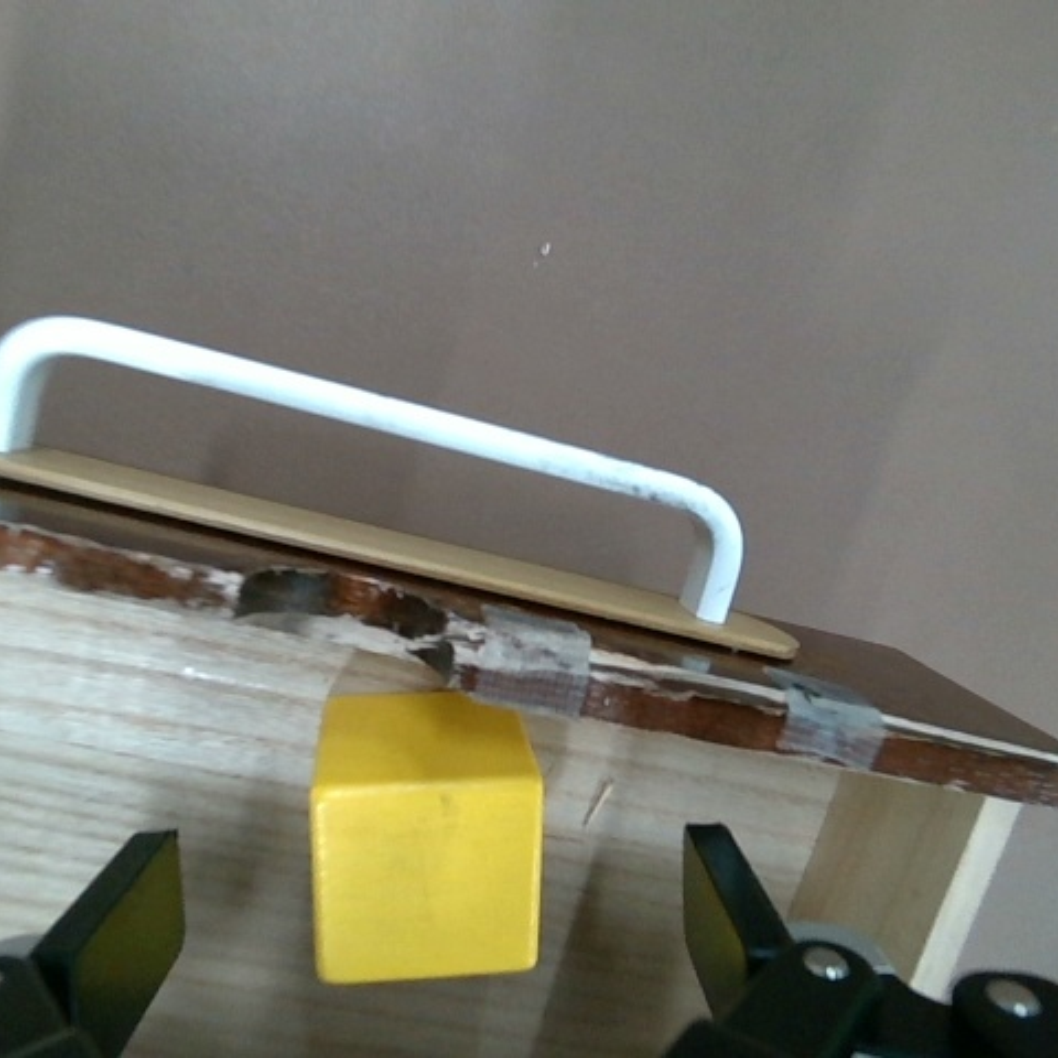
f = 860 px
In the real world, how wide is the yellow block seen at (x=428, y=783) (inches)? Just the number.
1.9
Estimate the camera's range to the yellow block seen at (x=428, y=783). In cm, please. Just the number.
17.6
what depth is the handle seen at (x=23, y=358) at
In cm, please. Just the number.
16.6
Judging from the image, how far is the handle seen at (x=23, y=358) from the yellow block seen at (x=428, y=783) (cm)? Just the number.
11.7
